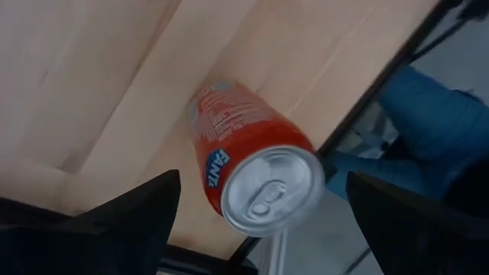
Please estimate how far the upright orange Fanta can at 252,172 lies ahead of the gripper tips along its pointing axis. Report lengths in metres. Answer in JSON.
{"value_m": 0.011}
